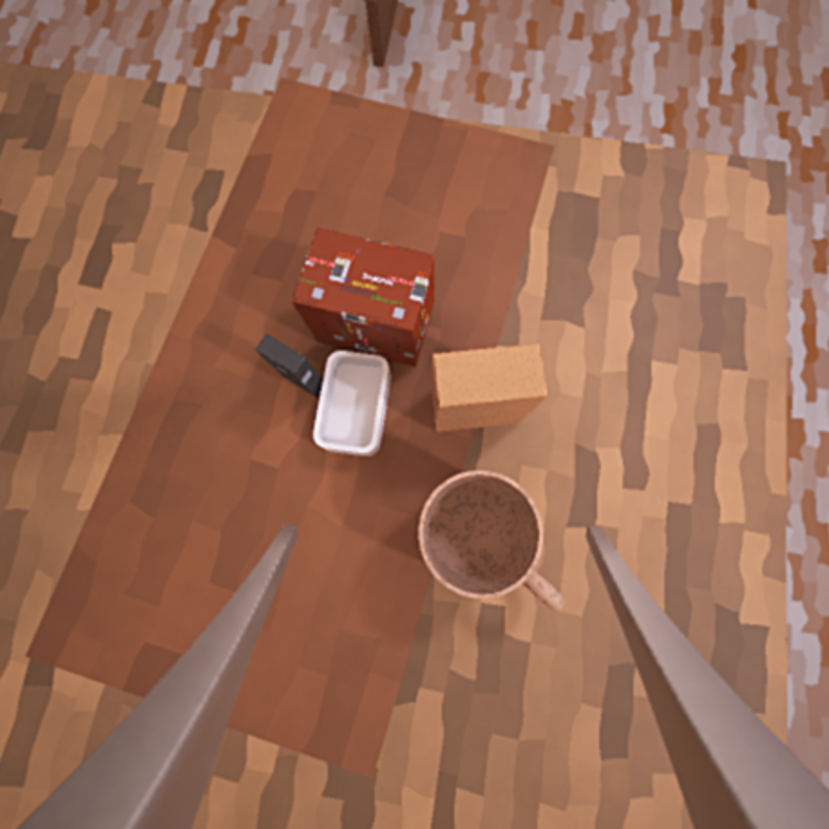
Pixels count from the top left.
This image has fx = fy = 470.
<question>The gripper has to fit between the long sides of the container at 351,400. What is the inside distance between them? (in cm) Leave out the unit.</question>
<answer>3.7</answer>
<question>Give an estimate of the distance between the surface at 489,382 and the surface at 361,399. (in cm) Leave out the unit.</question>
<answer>11.6</answer>
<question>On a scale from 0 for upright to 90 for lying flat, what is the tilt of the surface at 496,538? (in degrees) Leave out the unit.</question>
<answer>90</answer>
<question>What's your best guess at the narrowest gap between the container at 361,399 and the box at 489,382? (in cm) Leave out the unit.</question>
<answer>3.2</answer>
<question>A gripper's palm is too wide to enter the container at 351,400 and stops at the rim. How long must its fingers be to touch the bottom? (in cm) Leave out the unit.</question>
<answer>1.8</answer>
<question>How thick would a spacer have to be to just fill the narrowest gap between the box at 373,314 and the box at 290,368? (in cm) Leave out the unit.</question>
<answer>2.4</answer>
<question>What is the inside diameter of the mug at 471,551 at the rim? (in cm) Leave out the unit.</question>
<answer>6.6</answer>
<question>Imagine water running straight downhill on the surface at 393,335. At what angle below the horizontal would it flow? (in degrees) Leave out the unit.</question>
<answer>89</answer>
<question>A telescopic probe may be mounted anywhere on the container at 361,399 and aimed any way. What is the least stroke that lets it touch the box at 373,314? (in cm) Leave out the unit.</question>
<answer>0.5</answer>
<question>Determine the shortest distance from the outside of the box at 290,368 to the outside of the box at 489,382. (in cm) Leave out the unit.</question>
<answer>7.9</answer>
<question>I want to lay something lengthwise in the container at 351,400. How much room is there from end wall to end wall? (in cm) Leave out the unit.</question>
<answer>6.3</answer>
